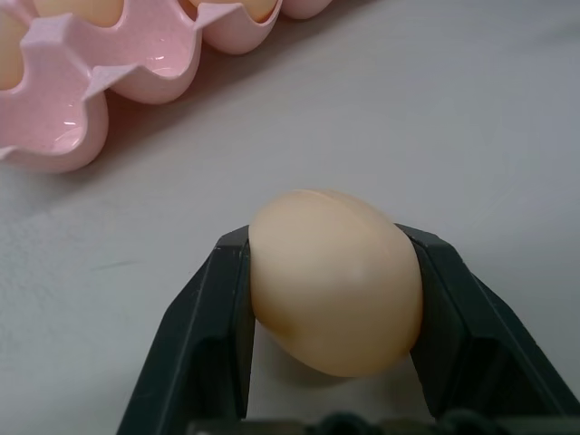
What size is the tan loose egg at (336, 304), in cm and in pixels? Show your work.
Real span ≈ 4.1 cm
Edges: (332, 192), (339, 376)
Span in pixels = √((339 − 332)² + (376 − 192)²) = 184 px
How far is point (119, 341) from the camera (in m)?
0.096
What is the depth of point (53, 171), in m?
0.125
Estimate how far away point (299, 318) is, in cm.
7.1
